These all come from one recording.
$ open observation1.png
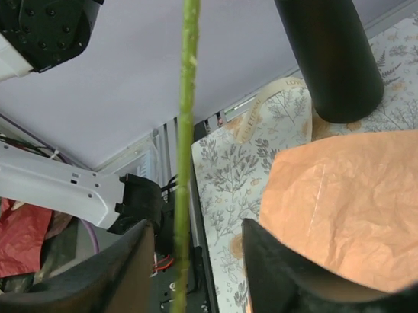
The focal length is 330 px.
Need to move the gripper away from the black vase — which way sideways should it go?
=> left
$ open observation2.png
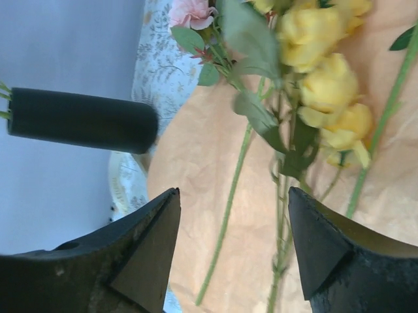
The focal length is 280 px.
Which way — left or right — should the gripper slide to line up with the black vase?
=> left
